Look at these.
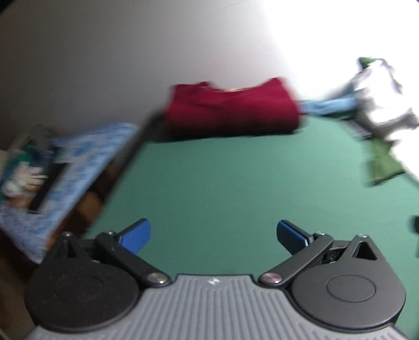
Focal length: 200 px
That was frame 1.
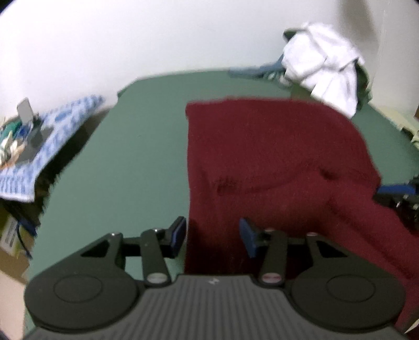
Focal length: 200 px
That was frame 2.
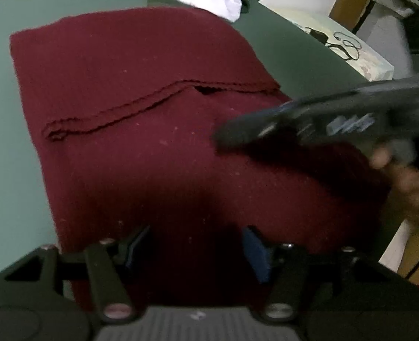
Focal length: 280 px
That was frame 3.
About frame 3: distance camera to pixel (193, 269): 15.6 cm
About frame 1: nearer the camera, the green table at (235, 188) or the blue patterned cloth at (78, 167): the green table
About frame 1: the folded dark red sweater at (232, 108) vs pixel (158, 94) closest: the folded dark red sweater at (232, 108)
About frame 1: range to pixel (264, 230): 22.7 cm
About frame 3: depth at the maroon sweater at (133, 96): 22.0 cm
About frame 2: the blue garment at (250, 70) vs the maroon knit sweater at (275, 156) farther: the blue garment
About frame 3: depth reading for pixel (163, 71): 24.3 cm
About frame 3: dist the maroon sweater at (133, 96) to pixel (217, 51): 12.2 cm
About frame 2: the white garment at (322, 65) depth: 40.2 cm
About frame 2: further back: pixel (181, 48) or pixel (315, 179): pixel (181, 48)
